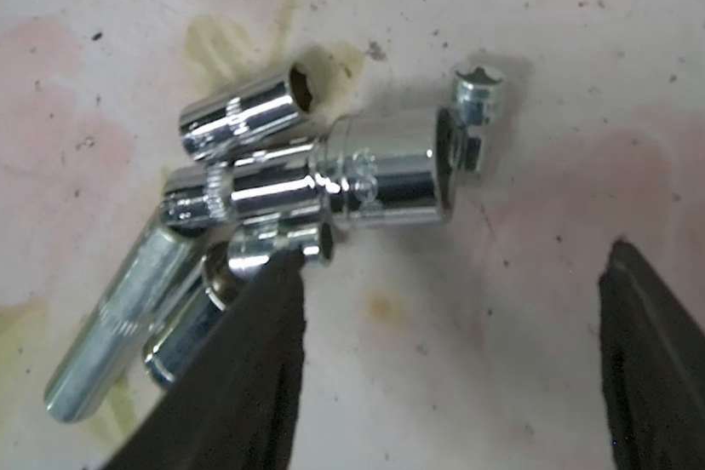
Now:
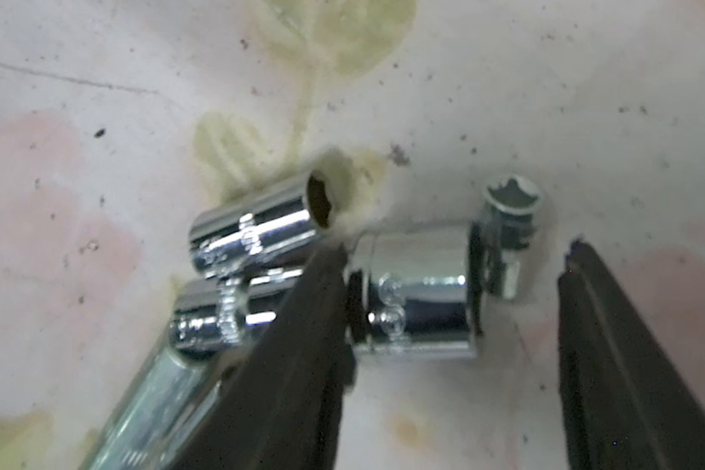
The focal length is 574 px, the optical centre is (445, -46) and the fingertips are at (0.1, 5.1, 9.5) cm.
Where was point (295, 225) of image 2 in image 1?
[279, 108]
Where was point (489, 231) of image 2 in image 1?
[457, 114]
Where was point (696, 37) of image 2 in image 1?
out of view
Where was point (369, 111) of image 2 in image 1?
[349, 11]
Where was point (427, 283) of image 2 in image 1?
[397, 156]
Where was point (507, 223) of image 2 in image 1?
[472, 100]
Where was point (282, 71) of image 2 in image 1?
out of view
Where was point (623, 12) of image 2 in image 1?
out of view
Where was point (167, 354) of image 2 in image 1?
[157, 231]
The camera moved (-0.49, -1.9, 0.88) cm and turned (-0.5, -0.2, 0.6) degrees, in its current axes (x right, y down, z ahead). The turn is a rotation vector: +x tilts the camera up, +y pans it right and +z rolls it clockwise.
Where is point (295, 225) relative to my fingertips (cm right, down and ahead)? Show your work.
In image 1: (279, 108)
Lens distortion: small
With the camera's turn undone = (279, 108) rotated by (0.5, 0.2, -0.6) degrees = (283, 104)
Shift in y = 104 − 225 = -121 px
Pixels from centre = 104 − (-46) = 150 px
Depth = (focal length × move down − pixels from centre × move ahead) ÷ shift = (574 × (-1.9) − 150 × 0.88) ÷ (-121) = (-1090.6 − 132) ÷ (-121) = -1222.6 ÷ (-121) = 10.1 cm
Right of the camera ≈ -2.6 cm
Down from the camera ≈ 4.4 cm
Offset = (right, down, depth) − fingertips = (-2.6, 4.4, 10.1) − (0.1, 5.1, 9.5) = (-2.7, -0.7, 0.6) cm
Would the fingertips close on that exact spot? maybe
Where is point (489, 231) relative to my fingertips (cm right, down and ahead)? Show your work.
In image 1: (457, 114)
Lens distortion: small
With the camera's turn undone = (457, 114) rotated by (0.5, 0.2, -0.6) degrees = (461, 108)
Shift in y = 108 − 231 = -123 px
Pixels from centre = 108 − (-46) = 154 px
Depth = (focal length × move down − pixels from centre × move ahead) ÷ shift = (574 × (-1.9) − 154 × 0.88) ÷ (-123) = (-1090.6 − 135.52) ÷ (-123) = -1226.12 ÷ (-123) = 10.0 cm
Right of the camera ≈ 0.8 cm
Down from the camera ≈ 4.5 cm
Offset = (right, down, depth) − fingertips = (0.8, 4.5, 10.0) − (0.1, 5.1, 9.5) = (0.7, -0.6, 0.5) cm
Would the fingertips close on that exact spot? maybe
